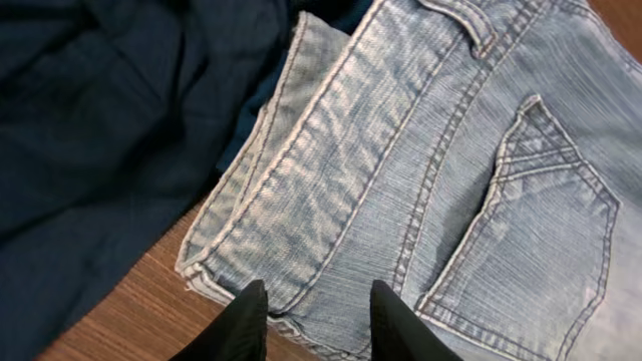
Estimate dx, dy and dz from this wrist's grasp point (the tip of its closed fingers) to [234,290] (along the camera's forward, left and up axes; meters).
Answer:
(0.055, 0.039, -0.017)

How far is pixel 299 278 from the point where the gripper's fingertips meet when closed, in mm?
68

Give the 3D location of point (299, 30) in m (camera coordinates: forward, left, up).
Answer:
(0.151, 0.010, 0.070)

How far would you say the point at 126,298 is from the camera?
146 millimetres

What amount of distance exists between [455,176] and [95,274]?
0.19 metres

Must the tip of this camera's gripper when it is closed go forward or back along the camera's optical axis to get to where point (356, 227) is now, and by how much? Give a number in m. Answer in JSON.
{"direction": "forward", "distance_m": 0.074}

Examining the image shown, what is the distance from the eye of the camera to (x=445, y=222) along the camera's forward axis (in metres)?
0.19

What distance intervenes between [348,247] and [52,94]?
0.466 ft

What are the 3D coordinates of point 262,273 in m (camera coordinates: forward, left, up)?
(0.155, 0.028, -0.044)

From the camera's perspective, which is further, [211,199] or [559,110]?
[559,110]

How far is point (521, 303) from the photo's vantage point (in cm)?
20.9

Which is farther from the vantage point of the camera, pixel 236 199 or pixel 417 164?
pixel 417 164

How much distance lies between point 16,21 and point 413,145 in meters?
0.18

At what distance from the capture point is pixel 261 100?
0.15m

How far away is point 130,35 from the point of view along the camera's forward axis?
124 mm

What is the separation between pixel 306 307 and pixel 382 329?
0.316 ft

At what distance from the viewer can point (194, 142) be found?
0.459 feet

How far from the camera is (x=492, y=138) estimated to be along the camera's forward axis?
8.11 inches

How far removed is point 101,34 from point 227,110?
0.06 m

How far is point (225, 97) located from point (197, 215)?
0.06m

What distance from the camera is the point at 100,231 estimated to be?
141 millimetres

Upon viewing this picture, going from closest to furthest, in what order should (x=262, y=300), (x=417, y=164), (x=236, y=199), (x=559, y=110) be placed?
(x=262, y=300), (x=236, y=199), (x=417, y=164), (x=559, y=110)

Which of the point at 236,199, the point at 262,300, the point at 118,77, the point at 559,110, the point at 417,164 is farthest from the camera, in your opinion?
the point at 559,110

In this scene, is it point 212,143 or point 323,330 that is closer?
point 212,143

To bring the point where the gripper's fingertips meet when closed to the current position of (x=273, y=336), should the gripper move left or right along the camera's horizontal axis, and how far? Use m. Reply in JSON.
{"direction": "left", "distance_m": 0.023}

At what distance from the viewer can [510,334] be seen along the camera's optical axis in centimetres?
20.6

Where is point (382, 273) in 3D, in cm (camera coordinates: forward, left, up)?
(17.8, -3.4, -5.0)
